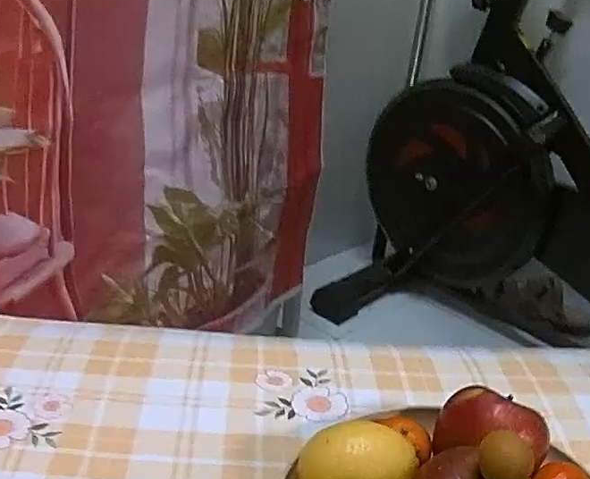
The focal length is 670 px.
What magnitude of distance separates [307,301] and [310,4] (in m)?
0.760

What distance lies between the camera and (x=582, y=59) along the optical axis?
1.437 metres

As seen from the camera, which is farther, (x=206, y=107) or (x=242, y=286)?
(x=242, y=286)

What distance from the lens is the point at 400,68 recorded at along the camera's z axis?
1.662 m

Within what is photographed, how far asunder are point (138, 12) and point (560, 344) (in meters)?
1.155

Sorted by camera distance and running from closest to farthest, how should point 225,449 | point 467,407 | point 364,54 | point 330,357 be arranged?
point 467,407 → point 225,449 → point 330,357 → point 364,54

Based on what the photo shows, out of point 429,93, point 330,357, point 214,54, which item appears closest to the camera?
point 330,357

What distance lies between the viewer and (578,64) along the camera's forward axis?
1.447 metres

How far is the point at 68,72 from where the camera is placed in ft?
2.118

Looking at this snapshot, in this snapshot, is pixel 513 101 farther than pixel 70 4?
Yes

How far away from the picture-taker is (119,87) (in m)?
0.716

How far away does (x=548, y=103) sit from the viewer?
125.9 cm

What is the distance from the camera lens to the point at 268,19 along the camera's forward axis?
0.895 meters

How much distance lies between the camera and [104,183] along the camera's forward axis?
0.743 meters

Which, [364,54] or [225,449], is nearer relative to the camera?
[225,449]

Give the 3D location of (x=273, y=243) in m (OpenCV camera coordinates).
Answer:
(-0.033, 0.006, 1.063)

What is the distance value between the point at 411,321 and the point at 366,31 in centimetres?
69.4

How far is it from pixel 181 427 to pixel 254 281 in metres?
0.632

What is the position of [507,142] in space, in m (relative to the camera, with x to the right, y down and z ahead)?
(0.426, -0.204, 1.304)

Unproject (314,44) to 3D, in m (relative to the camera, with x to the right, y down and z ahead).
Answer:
(0.029, -0.301, 0.999)

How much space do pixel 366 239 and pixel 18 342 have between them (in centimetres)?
137.2

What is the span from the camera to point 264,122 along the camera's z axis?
0.956 meters

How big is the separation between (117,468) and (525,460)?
0.233 metres
